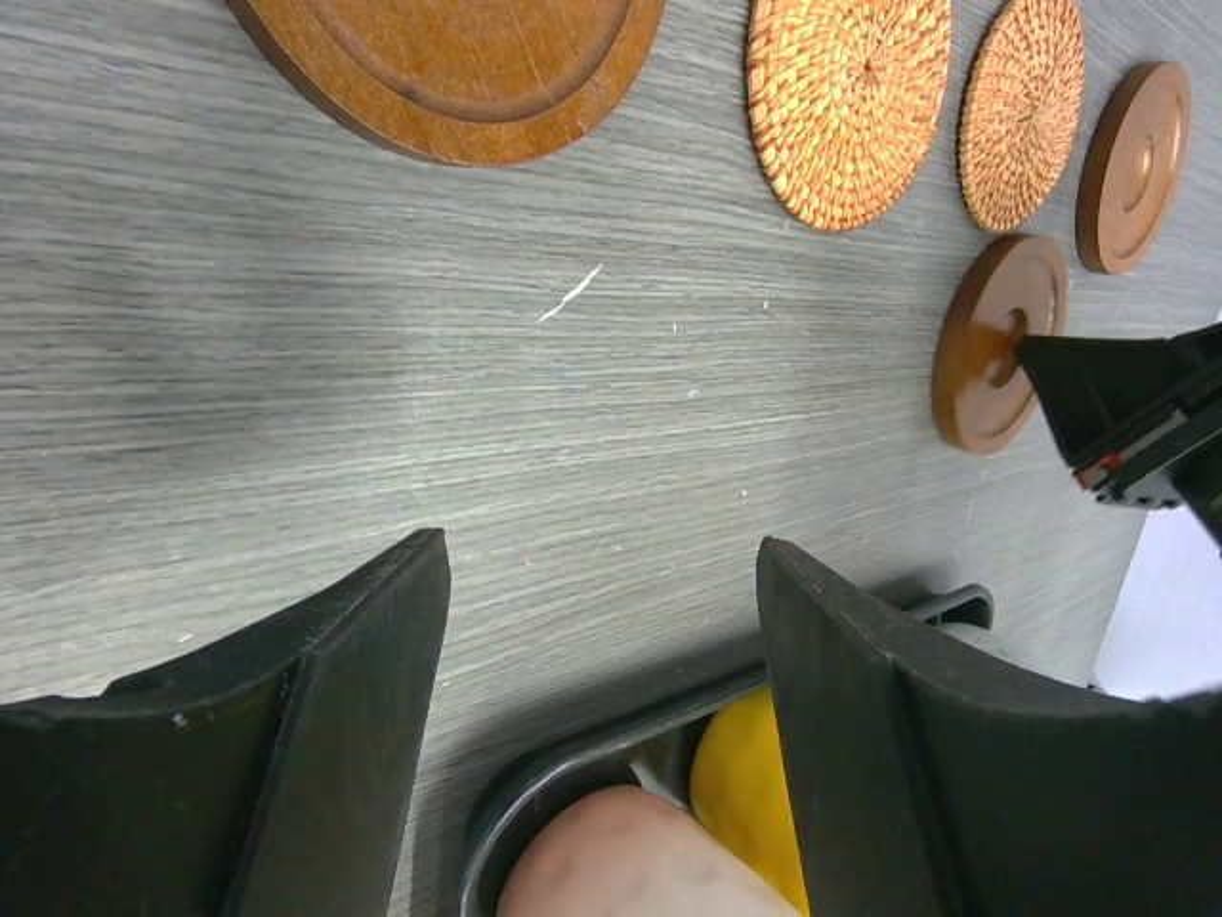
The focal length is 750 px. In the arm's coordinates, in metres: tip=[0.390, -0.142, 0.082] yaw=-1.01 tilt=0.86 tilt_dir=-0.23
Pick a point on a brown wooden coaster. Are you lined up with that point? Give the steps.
Brown wooden coaster: at (1135, 157)
Going straight down, the gripper lands at: (443, 463)
Gap right in the image: about 0.408 m
Gap up in the image: about 0.095 m
Image right, in the arm's axes = (cos(yaw), sin(yaw)) = (cos(-1.01), sin(-1.01)) = (0.532, -0.847)
Image up, in the arm's axes = (-sin(yaw), cos(yaw)) = (0.847, 0.532)
Move = gap right * image right + gap up * image up = 0.408 * (0.532, -0.847) + 0.095 * (0.847, 0.532) = (0.298, -0.295) m
Goal = tip + move = (0.390, -0.142) + (0.298, -0.295) = (0.688, -0.437) m
Length of the move = sqrt(0.298^2 + (-0.295)^2) = 0.419 m
Lined up (within 0.02 m)? 0.419 >= 0.02, so no
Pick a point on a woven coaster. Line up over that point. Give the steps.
Woven coaster: at (1028, 75)
Going straight down, the gripper lands at: (443, 463)
Gap right in the image: about 0.270 m
Gap up in the image: about 0.120 m
Image right, in the arm's axes = (cos(yaw), sin(yaw)) = (cos(-1.01), sin(-1.01)) = (0.532, -0.847)
Image up, in the arm's axes = (-sin(yaw), cos(yaw)) = (0.847, 0.532)
Move = gap right * image right + gap up * image up = 0.270 * (0.532, -0.847) + 0.120 * (0.847, 0.532) = (0.245, -0.165) m
Goal = tip + move = (0.390, -0.142) + (0.245, -0.165) = (0.635, -0.307) m
Length of the move = sqrt(0.245^2 + (-0.165)^2) = 0.295 m
Lined up already (within 0.02 m)? 0.295 >= 0.02, so no
